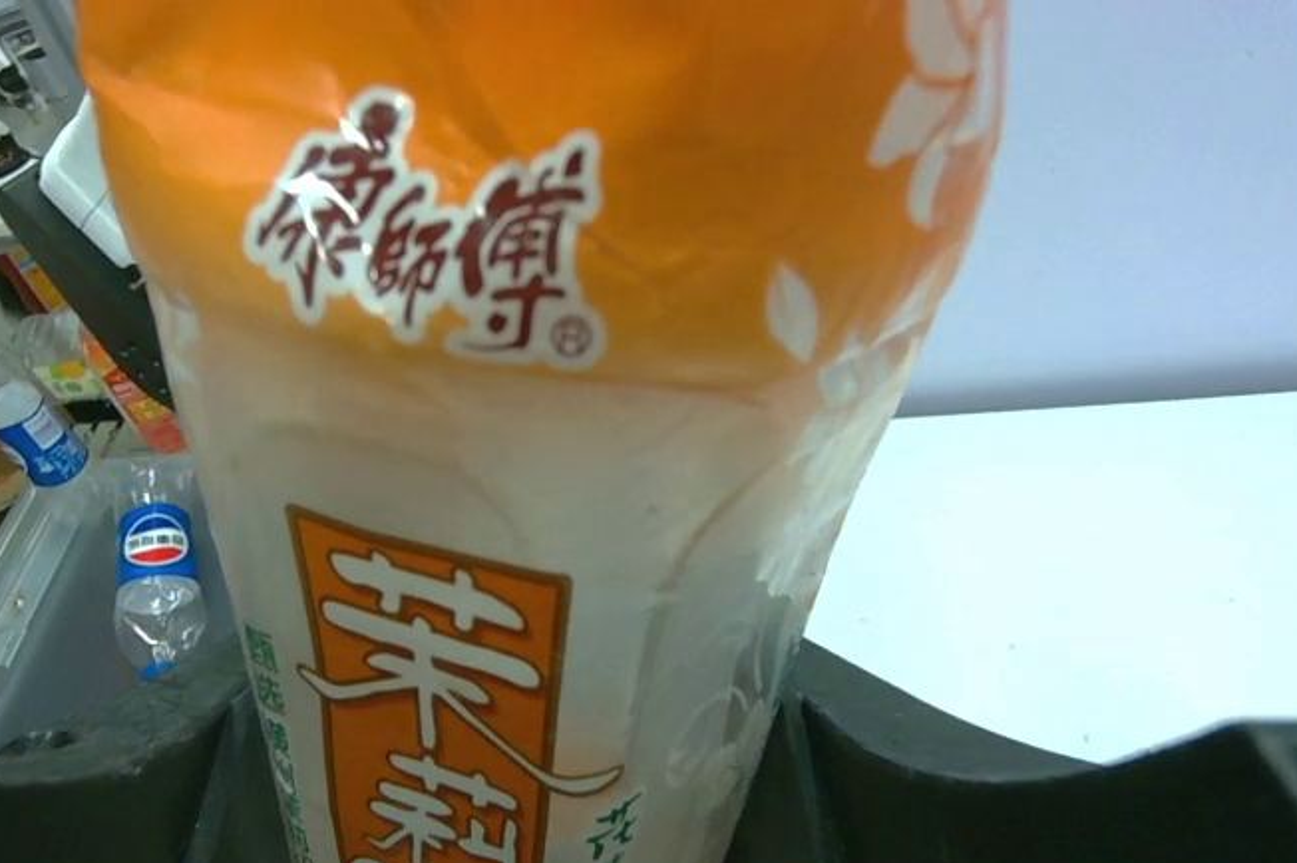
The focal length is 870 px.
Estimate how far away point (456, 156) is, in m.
0.051
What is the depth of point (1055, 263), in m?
0.627
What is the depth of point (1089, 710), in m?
0.551
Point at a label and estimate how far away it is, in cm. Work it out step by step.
Position in the image: (44, 446)
Edges: (23, 421), (71, 480)
Apparent size = √((71 - 23)² + (480 - 421)²) = 76 px
True size ≈ 6.6 cm
Distance = focal length × true size / apparent size = 870 × 6.6 / 76 = 75.6 cm
